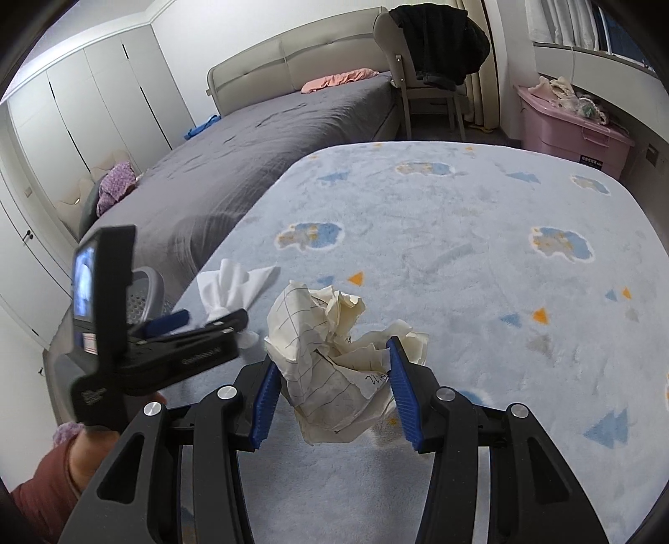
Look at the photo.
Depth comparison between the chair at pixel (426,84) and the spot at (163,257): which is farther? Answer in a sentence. The chair at pixel (426,84) is deeper.
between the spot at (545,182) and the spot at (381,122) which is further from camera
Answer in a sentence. That's the spot at (381,122).
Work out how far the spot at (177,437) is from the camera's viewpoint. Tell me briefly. Approximately 2.4 inches.
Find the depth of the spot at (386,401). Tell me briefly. Somewhere near 4.7 inches.
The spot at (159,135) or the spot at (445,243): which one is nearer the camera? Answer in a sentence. The spot at (445,243) sits closer.
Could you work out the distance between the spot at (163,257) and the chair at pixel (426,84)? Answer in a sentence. I get 47.8 inches.
